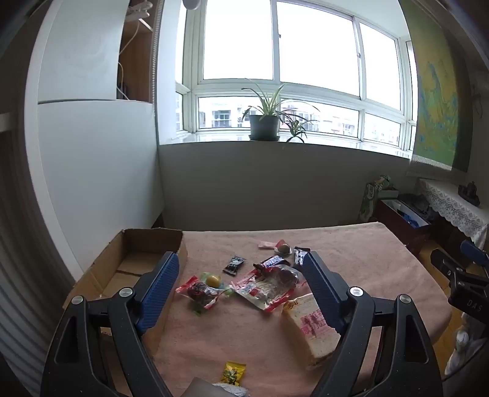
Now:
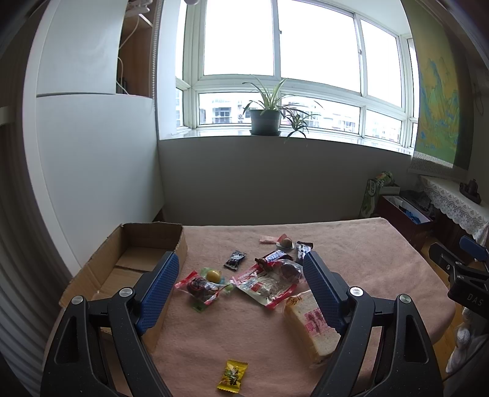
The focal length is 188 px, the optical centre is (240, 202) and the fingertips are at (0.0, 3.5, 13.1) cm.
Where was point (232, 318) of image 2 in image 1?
[231, 321]
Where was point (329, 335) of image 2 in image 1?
[325, 337]
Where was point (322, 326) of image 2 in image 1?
[318, 329]
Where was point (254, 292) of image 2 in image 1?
[252, 296]
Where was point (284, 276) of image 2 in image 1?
[281, 281]
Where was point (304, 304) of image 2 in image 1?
[300, 308]
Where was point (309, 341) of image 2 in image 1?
[305, 343]
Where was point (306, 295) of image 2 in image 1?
[303, 299]
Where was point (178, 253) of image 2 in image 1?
[179, 256]
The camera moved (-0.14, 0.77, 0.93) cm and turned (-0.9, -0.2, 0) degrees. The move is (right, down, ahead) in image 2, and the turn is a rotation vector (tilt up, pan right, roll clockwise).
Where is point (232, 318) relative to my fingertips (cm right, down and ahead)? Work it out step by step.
Match in image 1: (231, 321)
Lens distortion: too large to triangulate
Depth ≈ 24.3 cm
Right of the camera ≈ -1.3 cm
Down from the camera ≈ 17.4 cm
From the fingertips = (right, down, depth) - fingertips = (-1.3, 17.4, 24.3) - (0.0, 3.5, 13.1) = (-1.3, 13.9, 11.2) cm
Is that point where the fingertips would close? no
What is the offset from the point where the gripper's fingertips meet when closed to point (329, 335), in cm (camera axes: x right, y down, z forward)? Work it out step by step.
Match in image 1: (325, 337)
Lens distortion: too large to triangulate
Depth ≈ 17.6 cm
Right of the camera ≈ 11.3 cm
Down from the camera ≈ 17.0 cm
From the fingertips = (right, down, depth) - fingertips = (11.3, 17.0, 17.6) - (0.0, 3.5, 13.1) = (11.3, 13.5, 4.5) cm
Is that point where the fingertips would close? no
